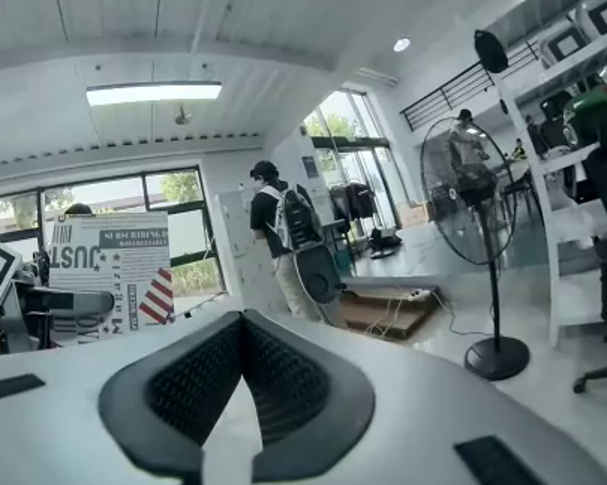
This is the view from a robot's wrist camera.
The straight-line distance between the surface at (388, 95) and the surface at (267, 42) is 286.4in.
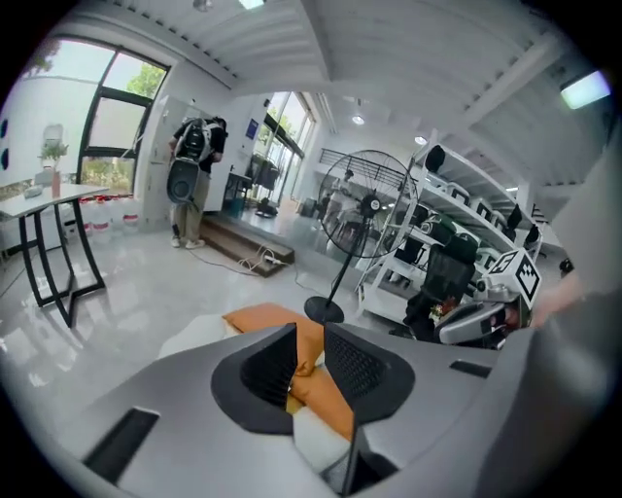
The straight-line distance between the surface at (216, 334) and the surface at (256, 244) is 58.7in.
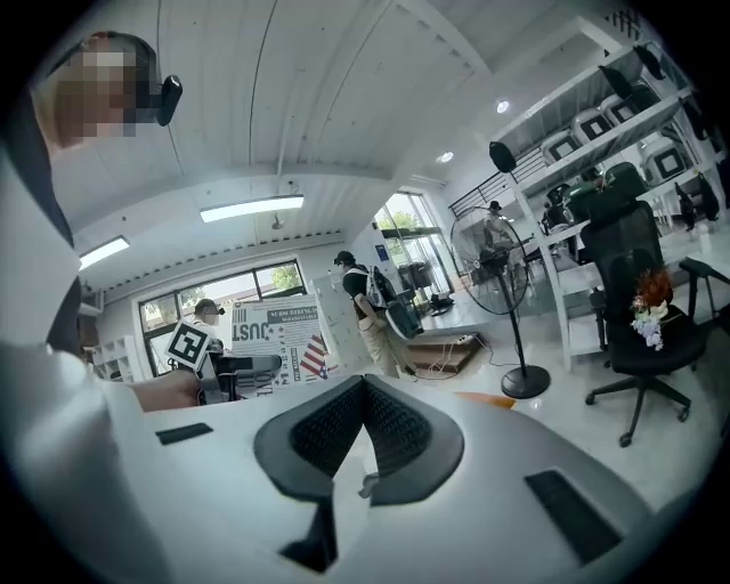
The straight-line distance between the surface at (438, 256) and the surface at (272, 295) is 228.7in.
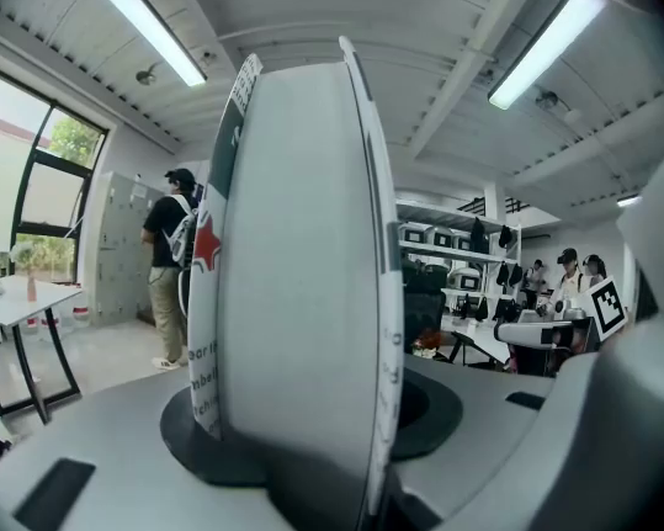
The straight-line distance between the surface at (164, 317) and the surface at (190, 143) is 120.8in.
